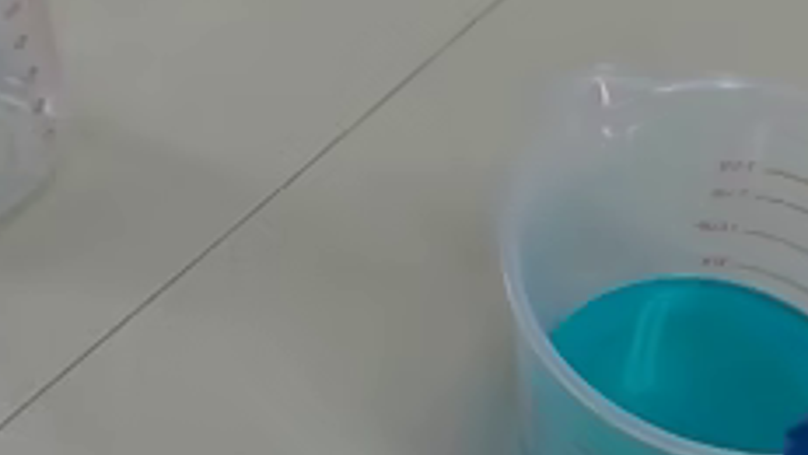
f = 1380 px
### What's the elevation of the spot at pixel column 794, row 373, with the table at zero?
Its height is 0.8 inches.

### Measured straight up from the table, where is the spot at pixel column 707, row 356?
It's 0.8 inches up.

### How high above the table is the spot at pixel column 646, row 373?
It's 0.8 inches up.

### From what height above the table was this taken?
The camera is at 11.4 inches.

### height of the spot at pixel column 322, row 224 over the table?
It's 0.0 inches up.

